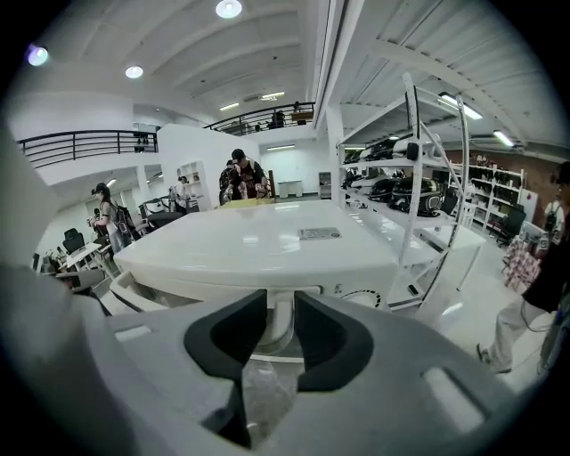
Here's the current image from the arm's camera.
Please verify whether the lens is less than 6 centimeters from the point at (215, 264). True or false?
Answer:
False.
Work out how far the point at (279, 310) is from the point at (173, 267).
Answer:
It comes to 11.2 centimeters.
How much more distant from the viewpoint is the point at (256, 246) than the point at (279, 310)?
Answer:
Something like 4.1 centimeters.
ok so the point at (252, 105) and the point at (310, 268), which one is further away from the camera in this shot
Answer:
It's the point at (252, 105).
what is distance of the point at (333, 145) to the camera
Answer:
It's about 217.6 centimeters away.
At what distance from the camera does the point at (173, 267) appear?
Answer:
Roughly 11.2 centimeters.
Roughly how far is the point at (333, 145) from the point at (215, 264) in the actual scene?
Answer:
Roughly 273.8 centimeters in a straight line.
